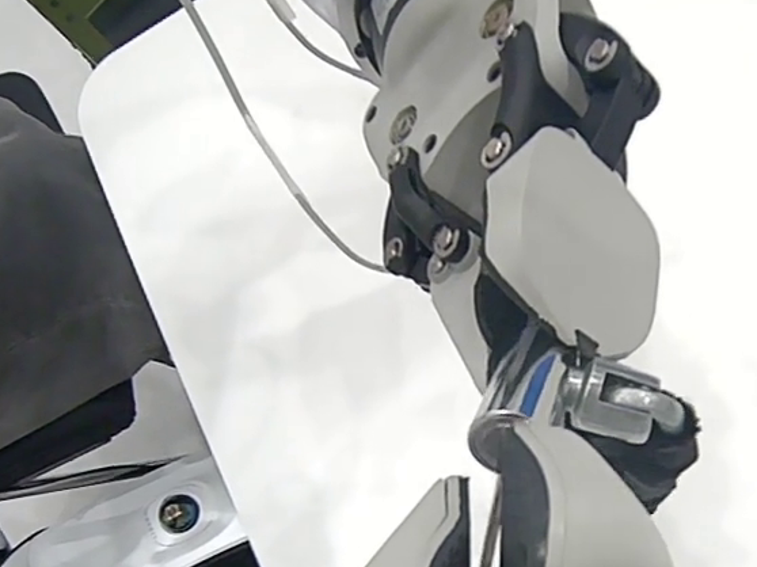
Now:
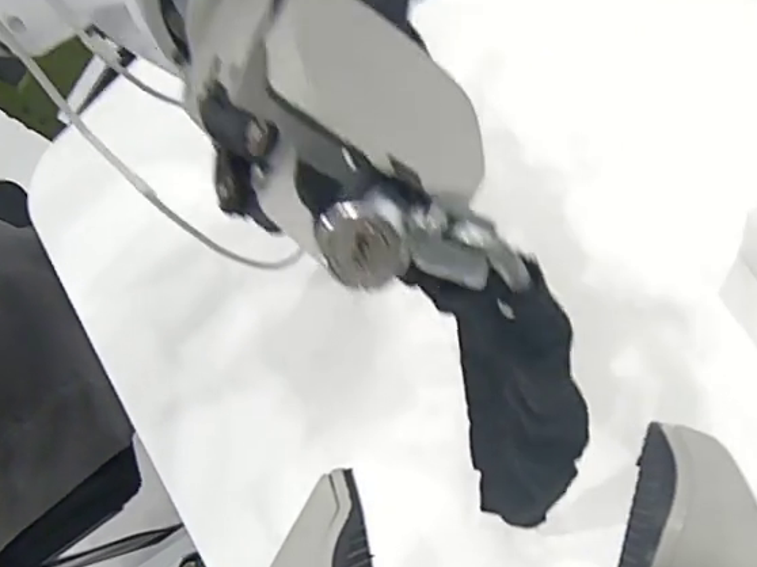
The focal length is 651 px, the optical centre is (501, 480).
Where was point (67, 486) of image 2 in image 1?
[61, 408]
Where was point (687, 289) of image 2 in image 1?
[750, 324]
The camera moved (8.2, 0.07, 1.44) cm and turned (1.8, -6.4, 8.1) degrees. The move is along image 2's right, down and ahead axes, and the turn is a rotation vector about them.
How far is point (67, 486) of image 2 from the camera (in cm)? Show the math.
In image 1: (61, 408)
Lens distortion: small
Corrected for the turn = (61, 408) rotated by (-1.8, 6.4, -8.1) degrees = (156, 486)
Disparity in x = 156 − 67 = 89 px
Pixels from centre = 156 − 501 = -345 px
Depth = (focal length × move right − pixels from centre × move ahead) / disparity = (651 × 8.2 − (-345) × 1.44) / 89 = (5338.2 − (-496.8)) / 89 = 5835 / 89 = 65.6 cm
